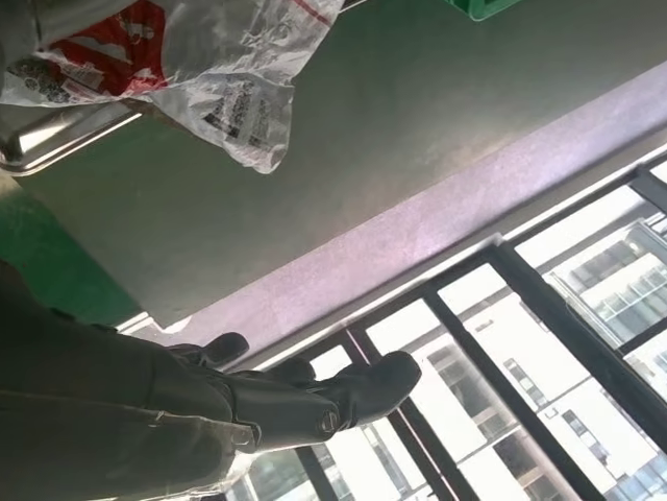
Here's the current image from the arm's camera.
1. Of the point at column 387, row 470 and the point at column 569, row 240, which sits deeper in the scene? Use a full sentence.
Of the point at column 387, row 470 and the point at column 569, row 240, the one farther from the camera is the point at column 569, row 240.
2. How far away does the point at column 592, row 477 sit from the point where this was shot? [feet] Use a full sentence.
From the lens, the point at column 592, row 477 is about 7.5 feet away.
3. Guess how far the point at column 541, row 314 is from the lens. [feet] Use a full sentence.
Along the camera's viewing axis, the point at column 541, row 314 is 8.9 feet out.
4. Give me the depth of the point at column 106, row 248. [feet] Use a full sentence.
From the lens, the point at column 106, row 248 is about 1.8 feet away.
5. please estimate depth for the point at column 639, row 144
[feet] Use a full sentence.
Seen from the camera, the point at column 639, row 144 lies at a depth of 9.8 feet.
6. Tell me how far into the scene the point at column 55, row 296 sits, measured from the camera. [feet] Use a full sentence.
The distance between the lens and the point at column 55, row 296 is 2.0 feet.
